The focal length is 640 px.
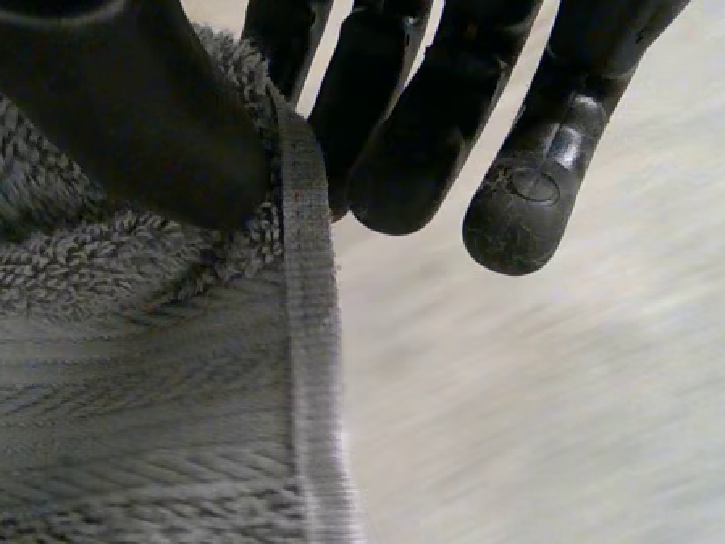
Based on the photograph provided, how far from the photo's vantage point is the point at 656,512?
1.861 feet

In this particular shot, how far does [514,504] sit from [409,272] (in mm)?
232

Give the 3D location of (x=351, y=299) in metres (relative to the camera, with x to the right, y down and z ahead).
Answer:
(-0.012, 0.027, 0.631)

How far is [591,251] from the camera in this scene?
61.4cm

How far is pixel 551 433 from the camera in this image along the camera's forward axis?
588mm

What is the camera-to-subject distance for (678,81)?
635 mm

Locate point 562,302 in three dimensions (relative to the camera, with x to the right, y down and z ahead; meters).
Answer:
(0.185, 0.029, 0.608)

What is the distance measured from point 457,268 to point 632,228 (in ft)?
0.539

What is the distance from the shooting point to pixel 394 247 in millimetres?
637

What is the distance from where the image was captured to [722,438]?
57.3 cm

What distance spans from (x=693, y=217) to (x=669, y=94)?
0.123m

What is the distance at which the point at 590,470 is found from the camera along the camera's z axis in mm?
579

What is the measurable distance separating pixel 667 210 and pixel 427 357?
0.860 feet

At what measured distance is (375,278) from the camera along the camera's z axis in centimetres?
63.2

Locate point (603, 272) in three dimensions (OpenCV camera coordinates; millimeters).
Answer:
(222, 0, 610)

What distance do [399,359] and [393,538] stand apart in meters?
0.164

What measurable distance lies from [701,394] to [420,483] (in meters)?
0.260

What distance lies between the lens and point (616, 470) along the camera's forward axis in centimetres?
57.7
